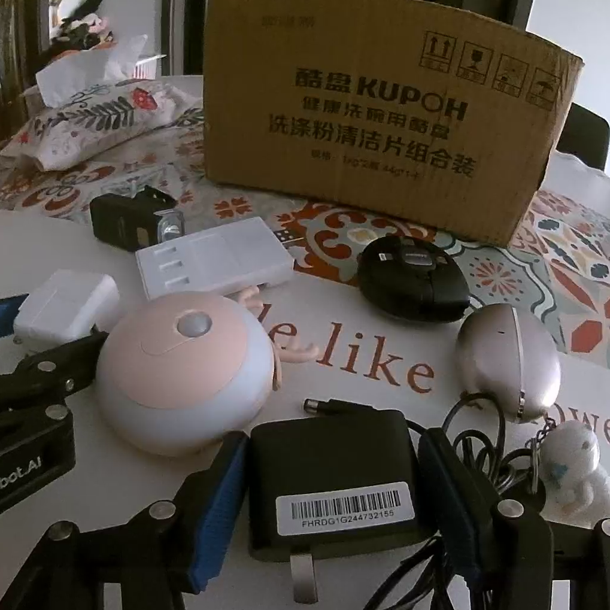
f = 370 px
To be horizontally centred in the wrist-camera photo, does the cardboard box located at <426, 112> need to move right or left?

left

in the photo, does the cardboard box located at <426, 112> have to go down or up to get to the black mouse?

down

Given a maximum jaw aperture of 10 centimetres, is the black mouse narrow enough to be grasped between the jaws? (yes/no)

yes

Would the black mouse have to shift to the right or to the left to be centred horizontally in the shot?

left

